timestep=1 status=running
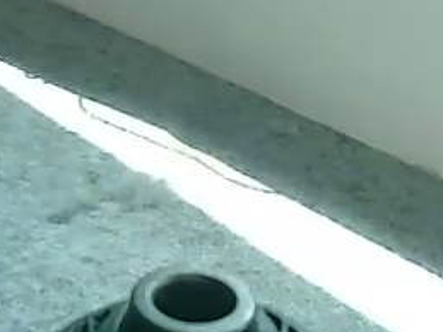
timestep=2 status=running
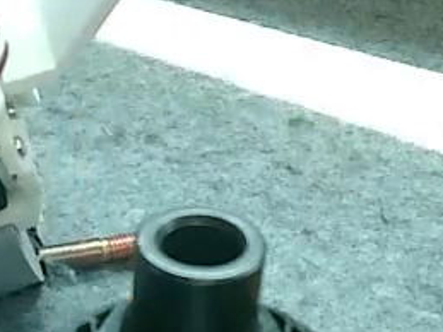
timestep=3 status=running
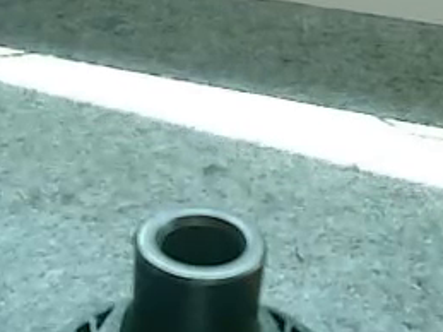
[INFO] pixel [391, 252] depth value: 30.4 centimeters
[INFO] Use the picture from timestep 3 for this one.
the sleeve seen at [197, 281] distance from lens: 10.8 centimeters
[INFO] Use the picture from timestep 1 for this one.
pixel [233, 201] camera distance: 43.9 centimeters
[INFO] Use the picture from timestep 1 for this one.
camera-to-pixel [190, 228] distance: 40.5 centimeters
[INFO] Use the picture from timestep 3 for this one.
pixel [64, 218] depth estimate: 31.8 centimeters
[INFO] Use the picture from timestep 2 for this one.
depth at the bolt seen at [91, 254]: 26.6 centimeters
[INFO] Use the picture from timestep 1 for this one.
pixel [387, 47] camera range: 51.4 centimeters
